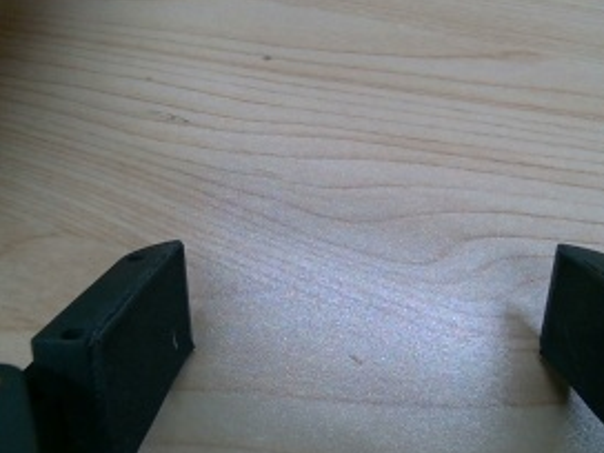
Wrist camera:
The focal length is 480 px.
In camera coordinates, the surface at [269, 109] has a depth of 13.8cm.
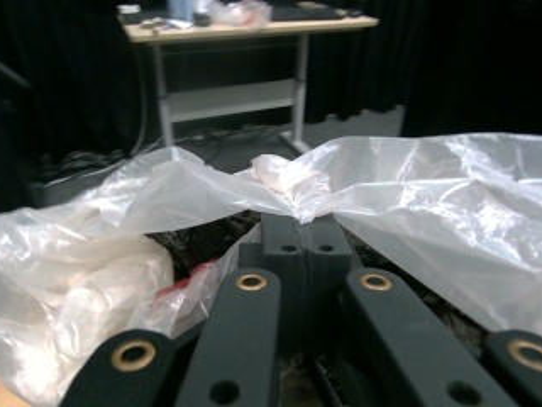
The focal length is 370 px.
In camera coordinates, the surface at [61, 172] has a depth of 182.6cm.
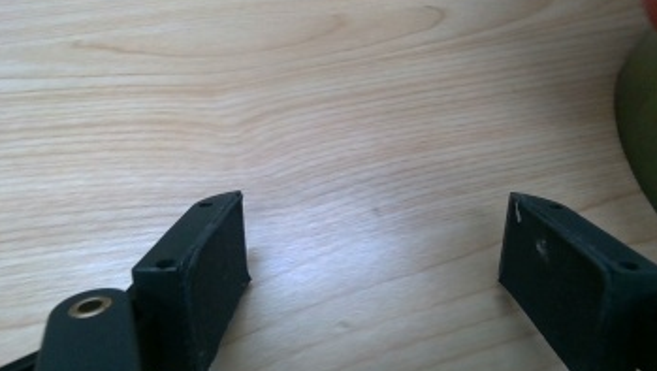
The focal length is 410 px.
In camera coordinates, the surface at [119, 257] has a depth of 10.6cm.
